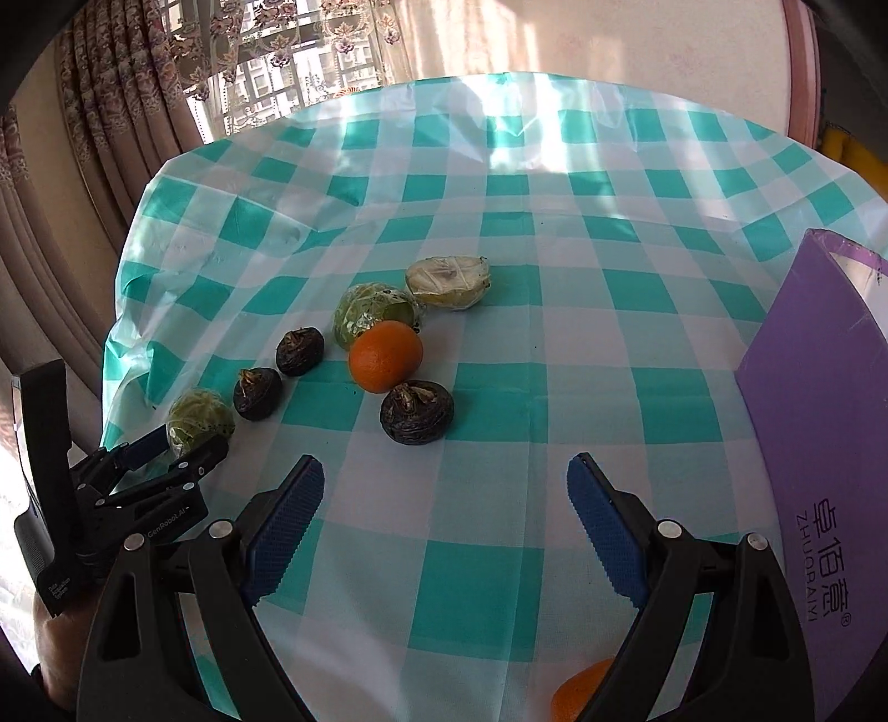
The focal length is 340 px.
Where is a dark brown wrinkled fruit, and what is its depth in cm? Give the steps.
Location: (417, 410)
Opposite edges: (380, 412), (453, 412)
Apparent size = 453 − 380 = 73 px
Actual size ≈ 4.0 cm
Depth = focal length × actual size ÷ apparent size = 340 × 4.0 ÷ 73 = 18.6 cm
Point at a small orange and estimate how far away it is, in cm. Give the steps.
Location: (387, 354)
Opposite edges: (353, 378), (416, 334)
Apparent size = √((416 − 353)² + (378 − 334)²) = 77 px
Actual size ≈ 4.4 cm
Depth = focal length × actual size ÷ apparent size = 340 × 4.4 ÷ 77 = 19.4 cm
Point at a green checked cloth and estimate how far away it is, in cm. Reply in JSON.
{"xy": [639, 226], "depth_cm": 31.2}
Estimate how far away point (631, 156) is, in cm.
36.2
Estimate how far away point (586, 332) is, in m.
0.221
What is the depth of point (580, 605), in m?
0.117
